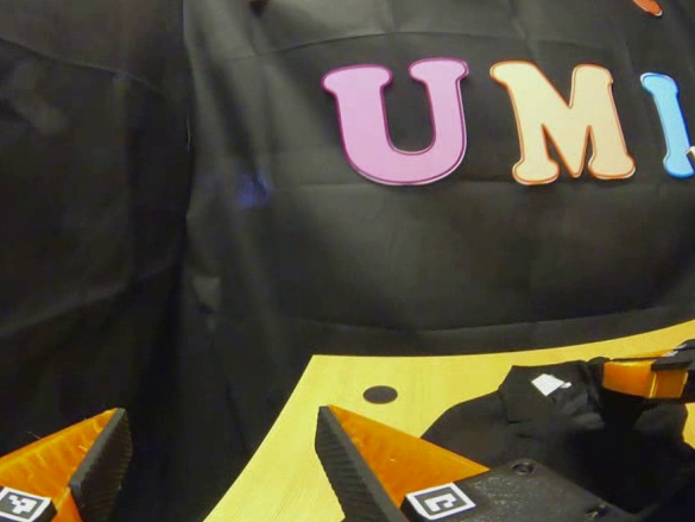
**Question:** Which is closer to where the photo was taken from, the spot at pixel (151, 234) or the spot at pixel (272, 51)? Return JSON.
**Answer:** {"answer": "spot at pixel (151, 234)"}

**Question:** How long would a straight line from the spot at pixel (272, 51) to the spot at pixel (406, 261) be (centimeters)? Return JSON.
**Answer:** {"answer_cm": 63.4}

**Question:** How far is the spot at pixel (183, 27) to the spot at pixel (181, 498) (centimeters)? Return JSON.
**Answer:** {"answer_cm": 130.7}

**Question:** camera to the spot at pixel (181, 498) distance pls
I need it in centimeters. Return JSON.
**Answer:** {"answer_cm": 61.9}

**Question:** Tell me the distance from the camera to the spot at pixel (183, 27). I need it in centimeters. Return JSON.
**Answer:** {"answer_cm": 73.0}

